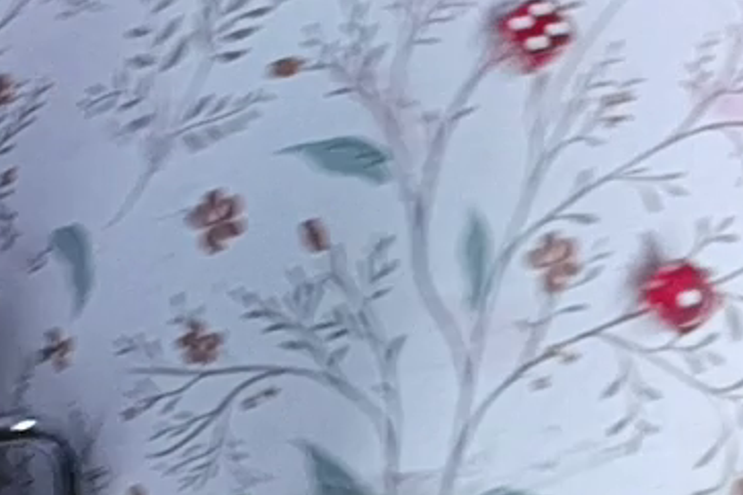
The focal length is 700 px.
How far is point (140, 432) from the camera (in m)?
0.191
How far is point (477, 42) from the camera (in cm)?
19.6
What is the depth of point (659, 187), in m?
0.192
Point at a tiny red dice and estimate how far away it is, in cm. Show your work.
Location: (534, 29)
Edge pixels: (515, 6), (554, 54)
Span in the image = √((554 − 515)² + (54 − 6)²) = 62 px
Real span ≈ 1.8 cm
Distance = focal length × real span / span in the image = 700 × 1.8 / 62 = 20.3 cm
